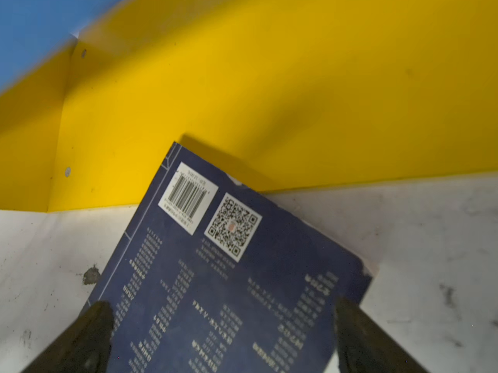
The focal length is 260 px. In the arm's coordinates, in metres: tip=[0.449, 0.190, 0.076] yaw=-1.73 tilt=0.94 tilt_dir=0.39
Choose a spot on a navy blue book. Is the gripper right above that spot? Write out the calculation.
Navy blue book: pixel (221, 283)
Going straight down, the gripper lands at: (261, 296)
Error right in the picture ≈ -0.022 m
Error up in the picture ≈ 0.005 m
Picture right, in the arm's axes = (cos(yaw), sin(yaw)) = (cos(-1.73), sin(-1.73)) = (-0.159, -0.987)
Picture up, in the arm's axes = (-sin(yaw), cos(yaw)) = (0.987, -0.159)
Move = error right · picture right + error up · picture up = -0.022 · (-0.159, -0.987) + 0.005 · (0.987, -0.159) = (0.008, 0.021) m
Target = tip + move = (0.449, 0.190) + (0.008, 0.021) = (0.457, 0.211) m
Distance to move = √(0.008² + 0.021²) = 0.022 m
Lined up (within 0.02 m)? 0.022 ≥ 0.02, so no
